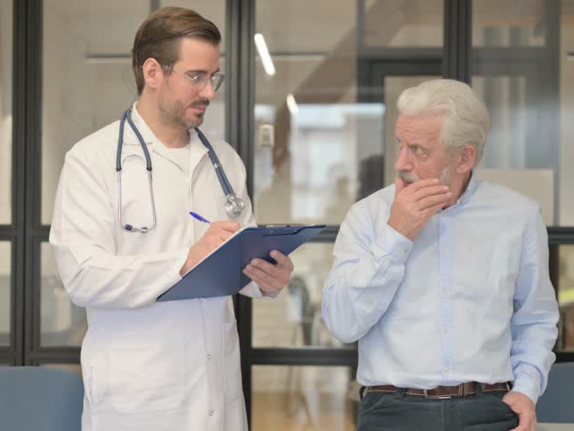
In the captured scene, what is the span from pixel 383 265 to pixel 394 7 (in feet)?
5.42

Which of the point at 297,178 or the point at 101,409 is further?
the point at 297,178

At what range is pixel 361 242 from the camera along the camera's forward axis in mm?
2350

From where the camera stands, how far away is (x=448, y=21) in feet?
11.4

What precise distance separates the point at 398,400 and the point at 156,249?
81 cm

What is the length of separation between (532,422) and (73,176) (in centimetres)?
146

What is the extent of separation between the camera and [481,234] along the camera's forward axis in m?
2.33

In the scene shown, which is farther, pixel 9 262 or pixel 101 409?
pixel 9 262

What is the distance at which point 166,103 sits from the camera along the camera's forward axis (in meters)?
2.46

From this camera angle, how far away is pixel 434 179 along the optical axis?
2254mm

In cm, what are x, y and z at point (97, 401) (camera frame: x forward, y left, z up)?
(237, 55, -54)

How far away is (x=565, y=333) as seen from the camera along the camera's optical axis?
3485 millimetres

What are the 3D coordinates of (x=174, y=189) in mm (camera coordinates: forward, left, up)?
(2469, 338, 77)

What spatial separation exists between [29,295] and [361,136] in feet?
5.17

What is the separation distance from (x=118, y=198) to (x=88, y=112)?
1234 mm

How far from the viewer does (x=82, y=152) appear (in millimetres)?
2431

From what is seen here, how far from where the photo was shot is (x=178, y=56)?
2426mm

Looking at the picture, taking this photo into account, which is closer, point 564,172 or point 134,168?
point 134,168

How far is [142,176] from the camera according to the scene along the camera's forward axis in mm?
2438

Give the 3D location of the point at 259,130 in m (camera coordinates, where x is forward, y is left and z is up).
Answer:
(3.47, 0.12, 0.36)

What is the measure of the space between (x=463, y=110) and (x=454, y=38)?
1.29 meters
